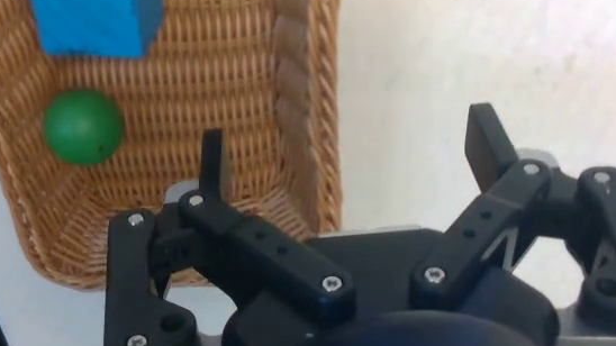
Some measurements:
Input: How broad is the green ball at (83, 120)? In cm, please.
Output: 4.3 centimeters
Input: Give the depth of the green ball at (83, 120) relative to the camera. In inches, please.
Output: 14.8 inches
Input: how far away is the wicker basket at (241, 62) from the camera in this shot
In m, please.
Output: 0.386 meters
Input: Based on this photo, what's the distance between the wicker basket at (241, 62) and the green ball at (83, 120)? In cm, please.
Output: 9.3 centimeters
